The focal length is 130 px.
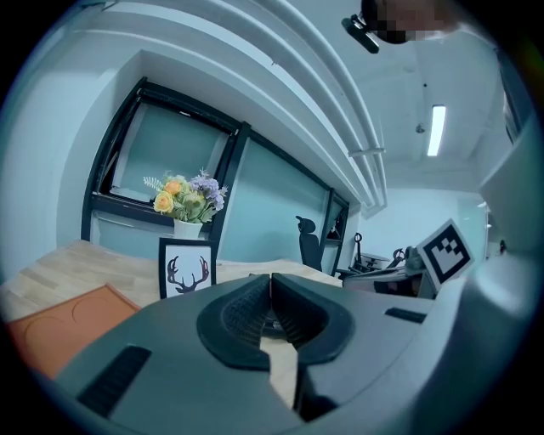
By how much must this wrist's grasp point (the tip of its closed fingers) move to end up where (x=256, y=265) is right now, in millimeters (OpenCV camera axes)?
(-101, 262, 648)

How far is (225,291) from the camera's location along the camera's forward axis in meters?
0.076

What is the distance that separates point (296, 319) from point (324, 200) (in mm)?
2139

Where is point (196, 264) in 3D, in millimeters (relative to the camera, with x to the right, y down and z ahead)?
(-195, 132, 296)

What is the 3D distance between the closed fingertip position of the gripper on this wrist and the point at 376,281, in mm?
146

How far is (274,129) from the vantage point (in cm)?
97.2

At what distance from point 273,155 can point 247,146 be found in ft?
0.984

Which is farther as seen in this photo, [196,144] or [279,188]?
[279,188]

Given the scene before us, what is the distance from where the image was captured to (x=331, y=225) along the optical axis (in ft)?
8.468

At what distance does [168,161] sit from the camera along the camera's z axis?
750mm

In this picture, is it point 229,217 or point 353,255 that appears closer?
point 229,217

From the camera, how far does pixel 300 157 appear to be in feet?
4.422

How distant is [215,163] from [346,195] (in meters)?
2.297

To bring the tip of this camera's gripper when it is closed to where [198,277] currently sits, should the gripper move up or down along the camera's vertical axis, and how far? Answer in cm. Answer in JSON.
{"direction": "down", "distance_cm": 11.2}

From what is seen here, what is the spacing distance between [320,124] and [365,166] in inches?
37.19

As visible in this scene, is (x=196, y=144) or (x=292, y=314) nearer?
(x=292, y=314)

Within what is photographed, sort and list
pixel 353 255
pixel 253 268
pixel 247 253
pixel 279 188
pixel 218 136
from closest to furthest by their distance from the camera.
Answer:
pixel 253 268 → pixel 218 136 → pixel 247 253 → pixel 279 188 → pixel 353 255

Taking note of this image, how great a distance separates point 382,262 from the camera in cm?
233.8

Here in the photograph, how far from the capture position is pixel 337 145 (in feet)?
4.196

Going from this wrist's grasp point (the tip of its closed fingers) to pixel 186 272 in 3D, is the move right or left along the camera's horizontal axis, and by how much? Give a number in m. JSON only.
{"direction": "left", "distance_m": 0.219}

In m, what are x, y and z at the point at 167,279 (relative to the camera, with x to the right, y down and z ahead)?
(-0.237, 0.150, 0.228)

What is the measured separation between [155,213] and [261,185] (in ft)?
2.946

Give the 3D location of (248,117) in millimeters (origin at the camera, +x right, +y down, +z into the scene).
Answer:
(-181, -779, 876)

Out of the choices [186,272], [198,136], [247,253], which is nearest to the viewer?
[186,272]

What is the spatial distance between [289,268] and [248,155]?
0.995m

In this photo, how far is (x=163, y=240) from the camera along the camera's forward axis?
237mm

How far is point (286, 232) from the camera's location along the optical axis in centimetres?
150.6
